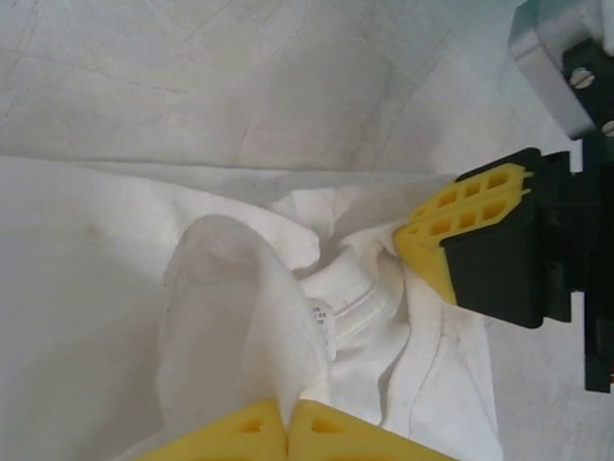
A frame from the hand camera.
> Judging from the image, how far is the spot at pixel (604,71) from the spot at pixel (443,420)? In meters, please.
0.167
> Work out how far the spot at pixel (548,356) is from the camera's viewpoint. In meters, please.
0.358
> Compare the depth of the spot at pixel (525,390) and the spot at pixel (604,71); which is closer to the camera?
spot at pixel (604,71)
